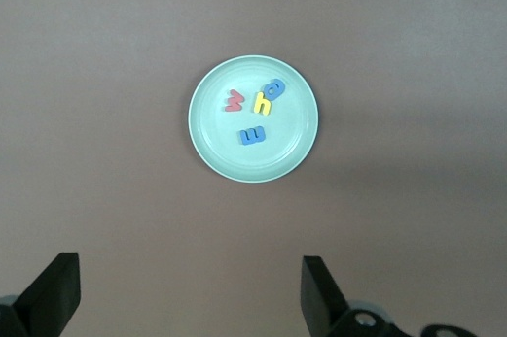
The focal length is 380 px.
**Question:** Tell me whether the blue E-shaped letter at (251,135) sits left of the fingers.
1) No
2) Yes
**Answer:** 1)

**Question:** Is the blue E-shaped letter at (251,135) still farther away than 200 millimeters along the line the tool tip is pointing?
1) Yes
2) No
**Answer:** 1)

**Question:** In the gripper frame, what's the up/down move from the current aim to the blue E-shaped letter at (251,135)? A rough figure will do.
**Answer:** Up by 18 millimeters.

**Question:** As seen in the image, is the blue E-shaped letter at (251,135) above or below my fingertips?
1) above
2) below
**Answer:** 1)

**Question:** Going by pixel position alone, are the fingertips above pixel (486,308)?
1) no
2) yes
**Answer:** 2)

